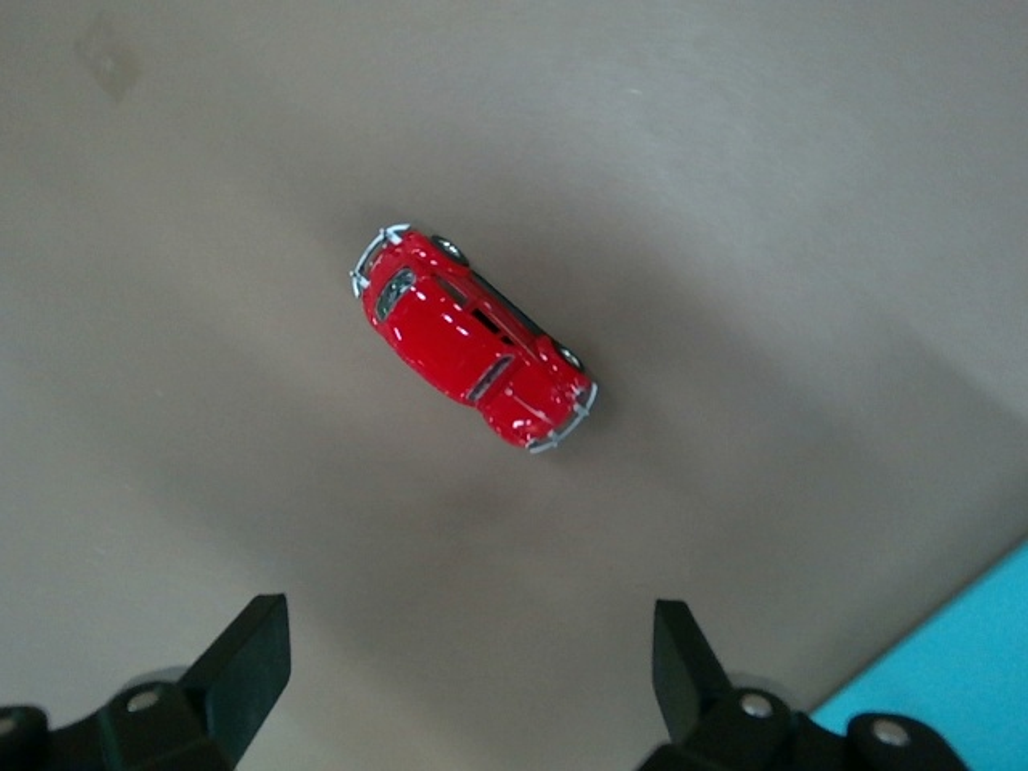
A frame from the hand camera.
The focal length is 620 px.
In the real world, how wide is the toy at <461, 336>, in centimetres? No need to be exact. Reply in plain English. In reality, the toy at <461, 336> is 5 centimeters wide.
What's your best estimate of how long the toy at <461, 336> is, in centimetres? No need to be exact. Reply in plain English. The longest side of the toy at <461, 336> is approximately 12 centimeters.
